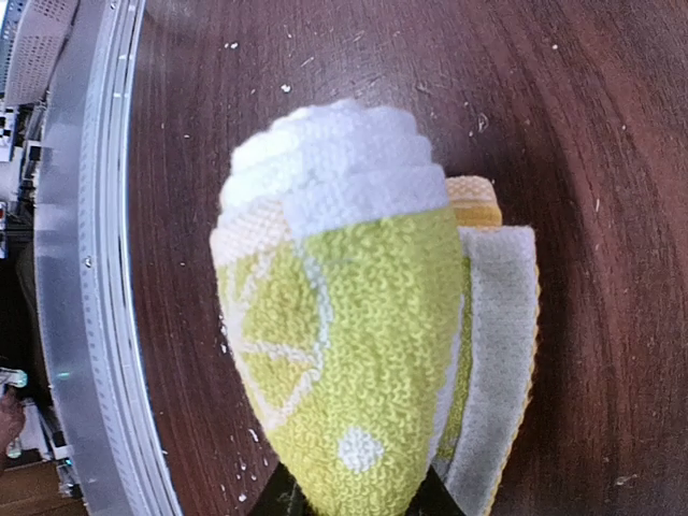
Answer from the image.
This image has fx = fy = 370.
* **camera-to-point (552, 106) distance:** 7.6 centimetres.
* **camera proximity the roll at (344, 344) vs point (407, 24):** The roll at (344, 344).
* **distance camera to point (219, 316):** 14.9 centimetres.
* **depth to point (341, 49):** 11.1 centimetres.
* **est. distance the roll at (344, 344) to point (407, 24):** 9.8 centimetres.
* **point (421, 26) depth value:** 9.4 centimetres.
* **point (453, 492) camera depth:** 8.0 centimetres.
